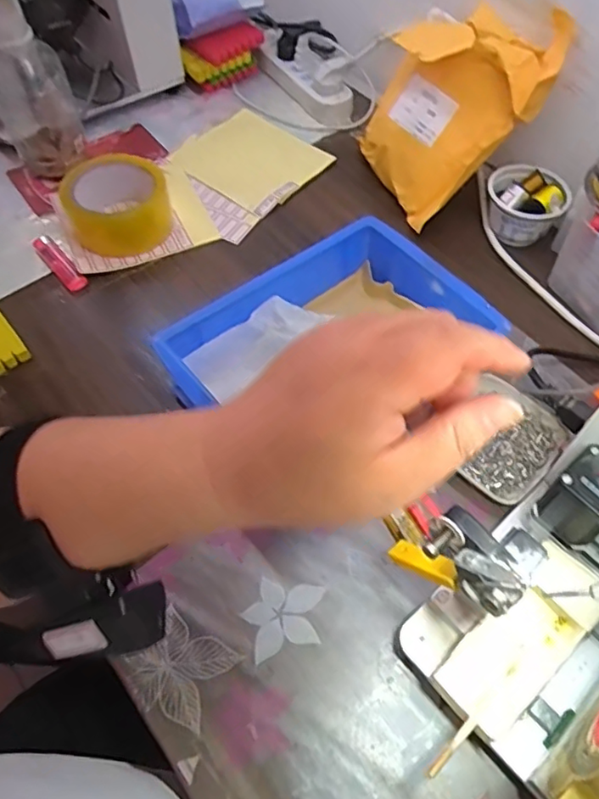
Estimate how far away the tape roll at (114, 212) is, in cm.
63.4
